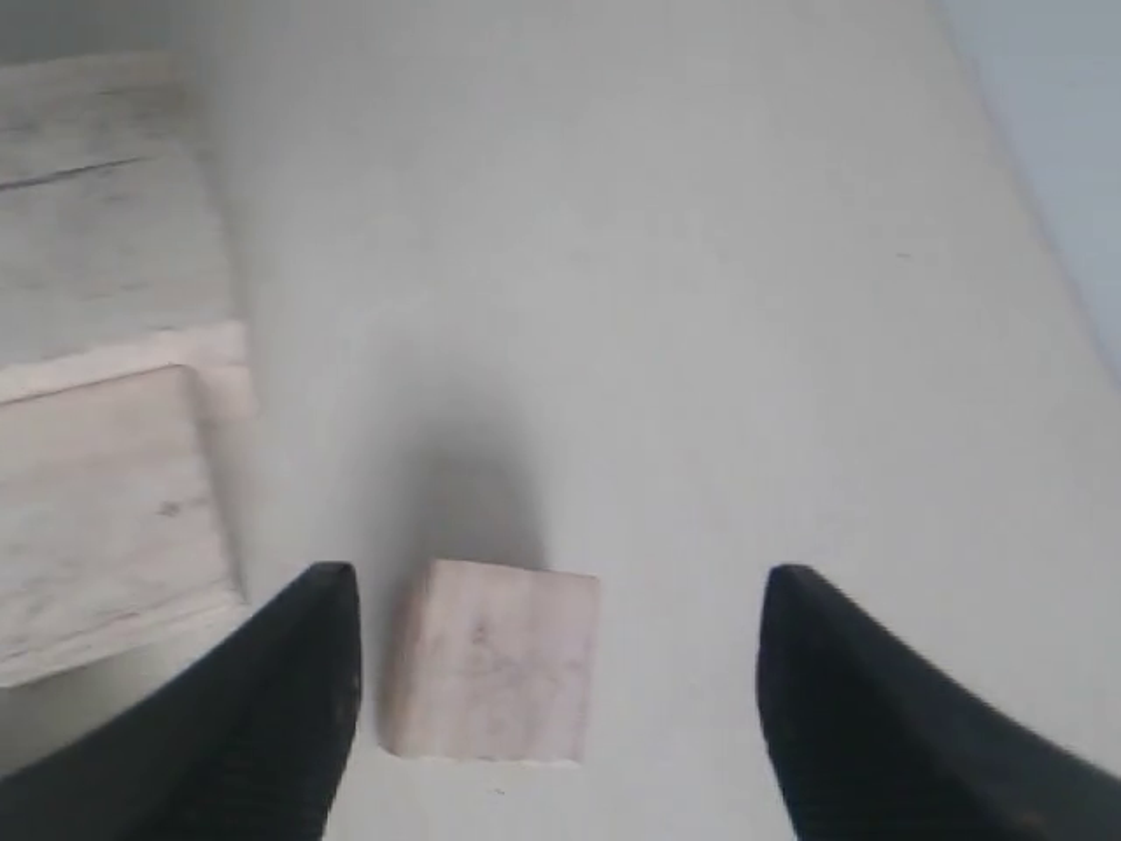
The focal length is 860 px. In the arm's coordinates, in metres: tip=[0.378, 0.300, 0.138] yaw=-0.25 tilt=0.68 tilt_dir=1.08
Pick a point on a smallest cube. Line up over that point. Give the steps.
Smallest cube: pixel (496, 640)
Going straight down, the gripper lands at: (469, 639)
Error right in the picture: about 0.008 m
Error up in the picture: about 0.000 m
Picture right, in the arm's axes = (cos(yaw), sin(yaw)) = (cos(-0.25), sin(-0.25)) = (0.969, -0.247)
Picture up, in the arm's axes = (-sin(yaw), cos(yaw)) = (0.247, 0.969)
Move = error right * picture right + error up * picture up = 0.008 * (0.969, -0.247) + 0.000 * (0.247, 0.969) = (0.008, -0.002) m
New position = tip + move = (0.378, 0.300) + (0.008, -0.002) = (0.386, 0.298) m
Distance to move = sqrt(0.008^2 + (-0.002)^2) = 0.008 m
Already lined up (within 0.02 m)? 0.008 < 0.02, so yes
